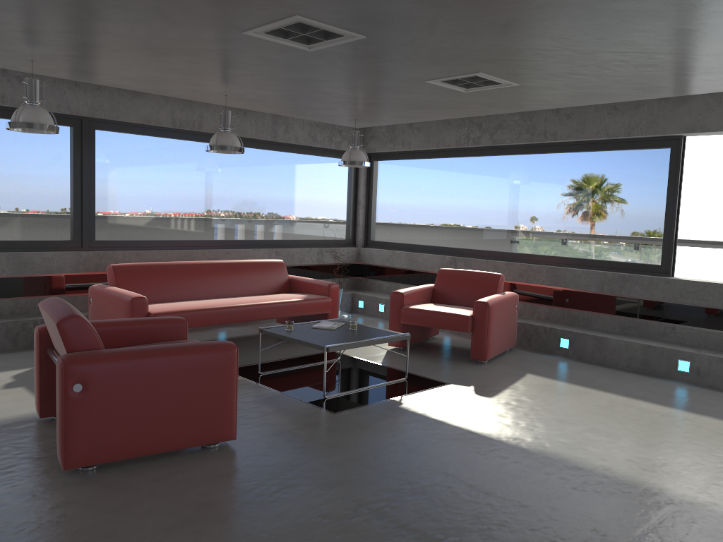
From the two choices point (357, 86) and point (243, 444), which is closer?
point (243, 444)

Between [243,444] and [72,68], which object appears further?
[72,68]

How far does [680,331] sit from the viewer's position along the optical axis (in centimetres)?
651

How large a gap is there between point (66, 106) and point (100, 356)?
4284 mm

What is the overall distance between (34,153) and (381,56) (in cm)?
428

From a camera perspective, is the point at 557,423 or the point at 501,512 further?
the point at 557,423

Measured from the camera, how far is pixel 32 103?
5068 mm

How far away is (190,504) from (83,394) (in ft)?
2.86

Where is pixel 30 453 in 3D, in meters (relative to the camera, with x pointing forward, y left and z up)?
(3.78, 1.99, -1.10)

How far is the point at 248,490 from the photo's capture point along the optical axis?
11.2ft

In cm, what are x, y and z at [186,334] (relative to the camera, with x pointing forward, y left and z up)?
(478, 133, -48)

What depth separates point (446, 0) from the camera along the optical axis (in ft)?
10.7

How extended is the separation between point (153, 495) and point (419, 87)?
3.92m

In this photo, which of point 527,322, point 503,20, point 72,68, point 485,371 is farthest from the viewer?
point 527,322

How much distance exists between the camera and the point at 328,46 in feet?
13.9

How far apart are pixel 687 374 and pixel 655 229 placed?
164cm

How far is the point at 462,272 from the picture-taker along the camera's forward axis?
747cm

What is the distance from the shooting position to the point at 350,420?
461 centimetres

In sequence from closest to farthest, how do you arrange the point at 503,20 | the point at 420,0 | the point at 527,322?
1. the point at 420,0
2. the point at 503,20
3. the point at 527,322

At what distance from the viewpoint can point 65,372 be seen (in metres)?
3.41

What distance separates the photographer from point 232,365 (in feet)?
12.9

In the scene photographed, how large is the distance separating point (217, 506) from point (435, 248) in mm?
6262

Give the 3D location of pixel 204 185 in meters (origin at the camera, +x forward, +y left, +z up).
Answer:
(8.14, 2.04, 1.11)
